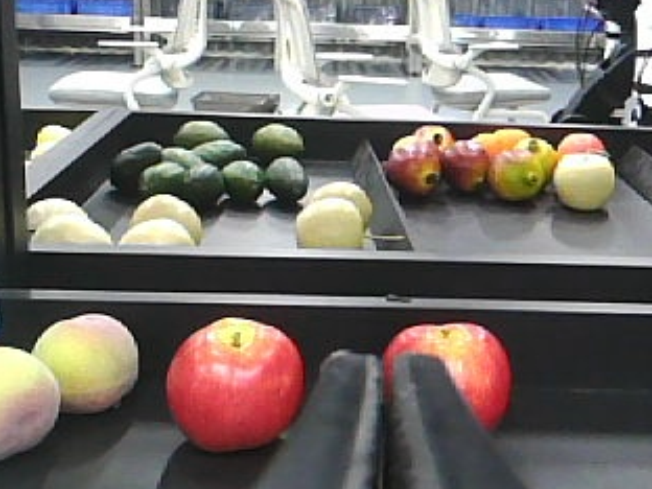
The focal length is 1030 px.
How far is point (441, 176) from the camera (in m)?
1.49
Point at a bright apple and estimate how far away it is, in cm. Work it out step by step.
Position in the image: (237, 370)
Edges: (166, 384), (304, 384)
Size in pixels = 304 - 166 = 138 px
Real size ≈ 9.7 cm
Distance = focal length · real size / size in pixels = 1030 · 9.7 / 138 = 72.4 cm
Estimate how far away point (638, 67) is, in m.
2.34
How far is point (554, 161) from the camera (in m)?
1.47
